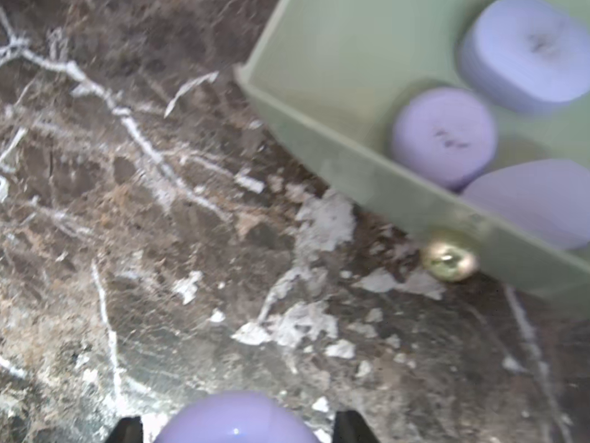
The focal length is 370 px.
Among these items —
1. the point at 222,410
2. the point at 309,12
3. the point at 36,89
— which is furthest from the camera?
the point at 36,89

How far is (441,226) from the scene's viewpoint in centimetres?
17.4

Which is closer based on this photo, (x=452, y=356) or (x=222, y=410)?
(x=222, y=410)

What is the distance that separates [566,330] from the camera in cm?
23.2

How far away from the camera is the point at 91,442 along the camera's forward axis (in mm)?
196

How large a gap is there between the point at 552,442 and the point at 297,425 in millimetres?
212

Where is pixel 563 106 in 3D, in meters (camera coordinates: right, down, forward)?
(0.133, -0.054, 0.219)

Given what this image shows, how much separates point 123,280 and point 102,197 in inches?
2.00

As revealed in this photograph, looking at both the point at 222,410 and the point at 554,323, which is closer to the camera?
the point at 222,410

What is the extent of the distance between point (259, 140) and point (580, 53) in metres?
0.161

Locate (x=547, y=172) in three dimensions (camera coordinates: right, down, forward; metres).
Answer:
(0.112, -0.021, 0.195)

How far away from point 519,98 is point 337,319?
0.138 metres

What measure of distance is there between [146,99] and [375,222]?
0.526 feet

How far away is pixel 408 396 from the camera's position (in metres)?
0.218

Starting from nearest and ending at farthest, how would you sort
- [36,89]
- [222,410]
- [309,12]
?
1. [222,410]
2. [309,12]
3. [36,89]

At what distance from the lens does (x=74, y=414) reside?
197mm

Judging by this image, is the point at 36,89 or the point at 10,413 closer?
the point at 10,413

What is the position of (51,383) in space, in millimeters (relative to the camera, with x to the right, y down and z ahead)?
(-144, 90, 198)

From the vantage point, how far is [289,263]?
0.731ft

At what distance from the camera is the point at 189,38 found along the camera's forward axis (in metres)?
0.239

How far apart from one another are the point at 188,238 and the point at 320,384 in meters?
0.109

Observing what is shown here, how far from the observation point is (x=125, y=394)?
0.202 meters

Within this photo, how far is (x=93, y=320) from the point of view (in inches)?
8.10
